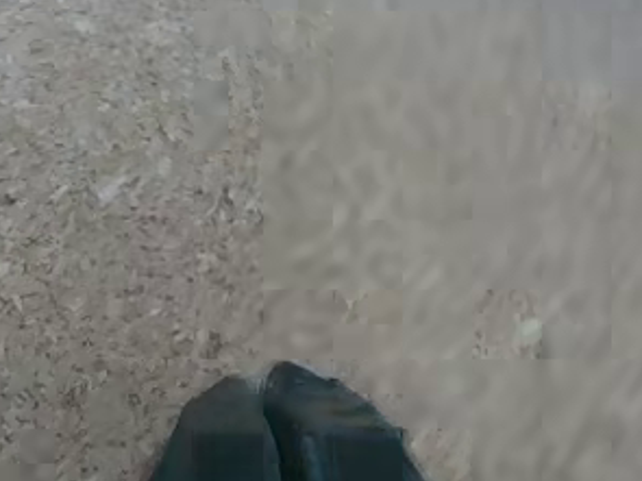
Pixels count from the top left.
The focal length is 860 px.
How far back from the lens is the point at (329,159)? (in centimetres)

Estimated at 13.3 cm.

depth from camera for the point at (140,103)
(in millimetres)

The point at (140,103) sits about 132 mm away.

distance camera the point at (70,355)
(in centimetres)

I'd estimate 10.3 cm.

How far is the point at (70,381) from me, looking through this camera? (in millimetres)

It's about 100 mm away.

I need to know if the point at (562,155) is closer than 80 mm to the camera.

No.

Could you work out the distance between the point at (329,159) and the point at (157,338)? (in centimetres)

They're about 4.2 cm apart.

